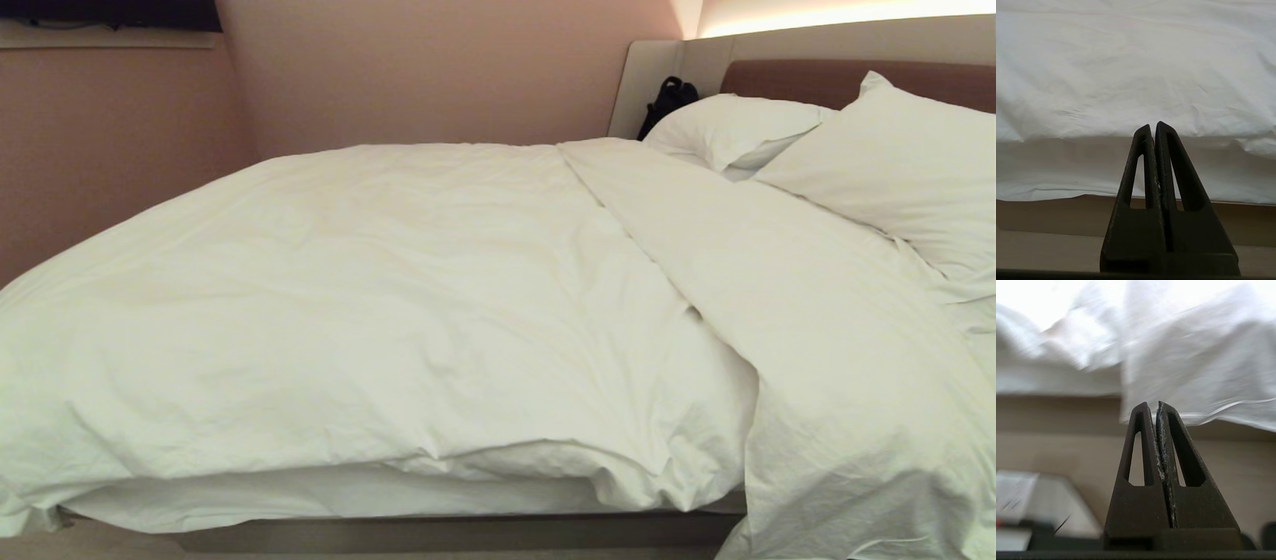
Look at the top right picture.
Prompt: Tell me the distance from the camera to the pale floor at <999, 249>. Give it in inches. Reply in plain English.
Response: The camera depth at the pale floor at <999, 249> is 30.4 in.

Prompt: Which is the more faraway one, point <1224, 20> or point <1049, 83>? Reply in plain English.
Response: Given point <1224, 20> and point <1049, 83>, the farther one from the lens is point <1224, 20>.

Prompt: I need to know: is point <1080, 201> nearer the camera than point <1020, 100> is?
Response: no

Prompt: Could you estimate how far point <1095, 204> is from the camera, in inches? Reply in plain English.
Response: From where the picture was taken, point <1095, 204> is about 27.5 in away.

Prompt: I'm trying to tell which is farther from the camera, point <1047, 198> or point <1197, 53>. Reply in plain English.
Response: When point <1047, 198> and point <1197, 53> are compared by camera distance, the farther is point <1047, 198>.

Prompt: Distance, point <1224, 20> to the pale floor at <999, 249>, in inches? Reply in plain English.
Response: The estimated distance from the pale floor at <999, 249> to point <1224, 20> is 34.1 in.

